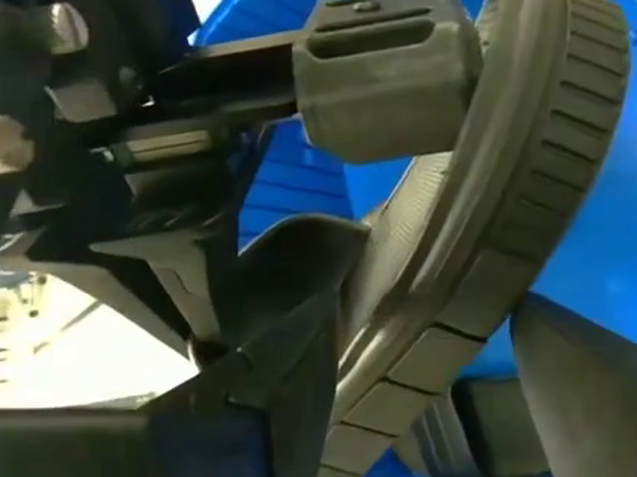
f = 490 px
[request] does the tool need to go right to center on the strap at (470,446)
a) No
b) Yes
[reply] b)
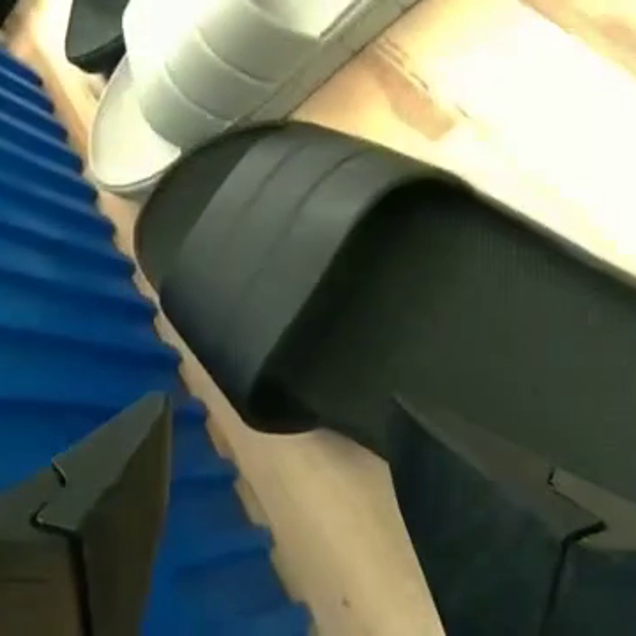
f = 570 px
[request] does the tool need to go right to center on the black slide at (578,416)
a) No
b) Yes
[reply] b)
